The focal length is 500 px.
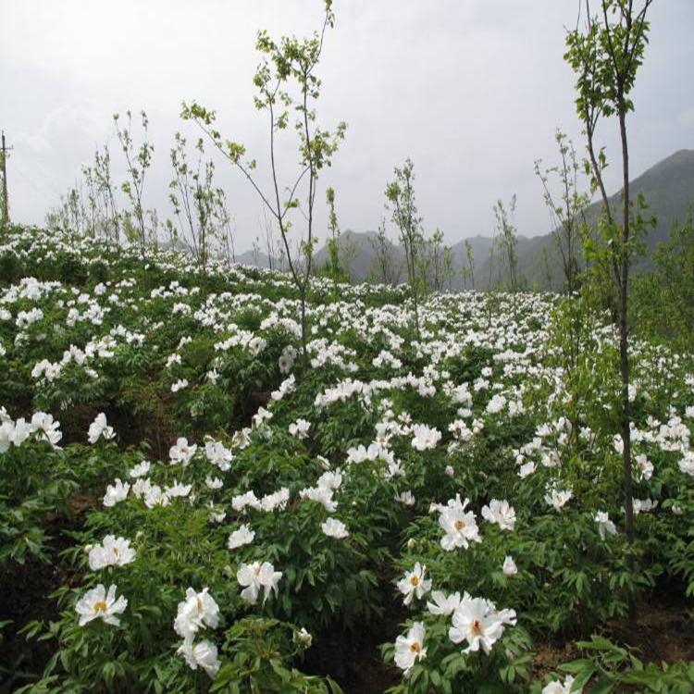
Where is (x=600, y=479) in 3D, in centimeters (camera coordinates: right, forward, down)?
(191, 380, 100)

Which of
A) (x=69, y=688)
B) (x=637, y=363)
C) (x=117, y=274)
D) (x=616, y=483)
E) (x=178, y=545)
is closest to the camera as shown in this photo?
(x=69, y=688)

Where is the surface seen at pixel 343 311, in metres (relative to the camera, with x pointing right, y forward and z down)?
(-0.08, 11.77, -0.83)

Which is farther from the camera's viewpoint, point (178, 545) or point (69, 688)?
point (178, 545)

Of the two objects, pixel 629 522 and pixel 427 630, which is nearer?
pixel 427 630

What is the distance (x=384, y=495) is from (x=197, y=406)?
3152 mm

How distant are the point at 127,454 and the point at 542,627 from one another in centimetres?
345

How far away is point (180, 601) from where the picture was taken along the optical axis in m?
2.57

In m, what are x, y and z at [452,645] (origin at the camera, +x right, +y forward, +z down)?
(0.50, 2.38, 1.41)

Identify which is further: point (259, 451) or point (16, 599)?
point (259, 451)

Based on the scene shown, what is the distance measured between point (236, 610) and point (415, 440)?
2.19 m

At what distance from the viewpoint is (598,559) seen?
136 inches

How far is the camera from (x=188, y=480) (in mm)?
4031

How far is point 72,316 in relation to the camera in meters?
7.66

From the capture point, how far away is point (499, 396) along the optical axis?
6379 mm

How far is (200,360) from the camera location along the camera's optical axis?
7.44 metres

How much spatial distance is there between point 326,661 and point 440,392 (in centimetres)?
411

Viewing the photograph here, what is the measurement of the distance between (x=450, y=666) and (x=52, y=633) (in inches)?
73.7

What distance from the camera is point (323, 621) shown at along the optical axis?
9.84 feet

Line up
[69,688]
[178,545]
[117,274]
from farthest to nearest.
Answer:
[117,274] → [178,545] → [69,688]

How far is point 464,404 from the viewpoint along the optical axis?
21.8 ft

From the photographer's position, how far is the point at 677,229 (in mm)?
11758

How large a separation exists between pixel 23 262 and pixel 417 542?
41.9 ft
